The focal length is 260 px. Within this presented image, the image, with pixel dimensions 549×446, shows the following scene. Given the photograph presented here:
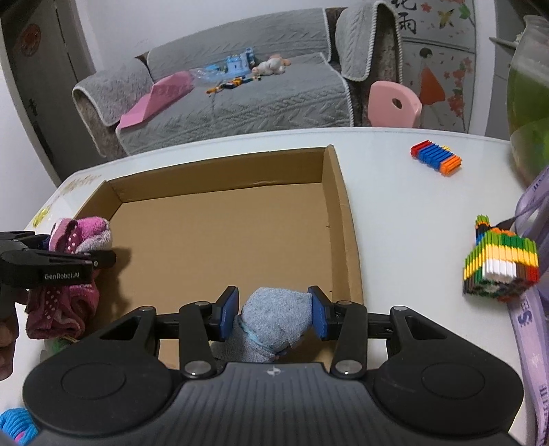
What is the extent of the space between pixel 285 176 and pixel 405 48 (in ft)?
3.56

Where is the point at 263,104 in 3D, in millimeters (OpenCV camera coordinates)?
(-41, -516, 926)

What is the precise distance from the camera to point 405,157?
30.6 centimetres

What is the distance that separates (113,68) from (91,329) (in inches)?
60.39

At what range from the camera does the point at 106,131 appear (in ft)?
3.58

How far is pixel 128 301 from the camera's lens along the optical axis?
0.705 feet

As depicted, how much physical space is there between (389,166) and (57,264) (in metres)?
0.37

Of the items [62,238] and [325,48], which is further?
[325,48]

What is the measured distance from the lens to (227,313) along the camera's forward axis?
0.11 m

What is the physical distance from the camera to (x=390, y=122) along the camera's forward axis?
2.074 feet

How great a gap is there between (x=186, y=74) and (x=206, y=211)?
3.842 feet

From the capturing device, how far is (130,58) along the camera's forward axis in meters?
1.18

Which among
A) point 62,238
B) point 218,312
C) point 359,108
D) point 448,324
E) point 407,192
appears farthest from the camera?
point 359,108

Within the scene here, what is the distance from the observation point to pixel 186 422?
3.7cm

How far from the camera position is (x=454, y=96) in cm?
89.5

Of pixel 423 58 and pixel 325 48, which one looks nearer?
pixel 423 58

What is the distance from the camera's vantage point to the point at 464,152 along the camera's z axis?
297 millimetres

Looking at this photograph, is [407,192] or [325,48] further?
[325,48]

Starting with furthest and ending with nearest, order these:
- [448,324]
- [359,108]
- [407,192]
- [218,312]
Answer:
[359,108]
[407,192]
[448,324]
[218,312]

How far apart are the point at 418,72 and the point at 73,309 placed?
4.474ft

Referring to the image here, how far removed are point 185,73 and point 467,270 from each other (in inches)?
54.11

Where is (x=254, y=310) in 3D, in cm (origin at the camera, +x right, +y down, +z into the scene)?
(-1.0, 3.7, 12.1)

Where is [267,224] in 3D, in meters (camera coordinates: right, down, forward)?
(-0.006, -0.009, 0.251)
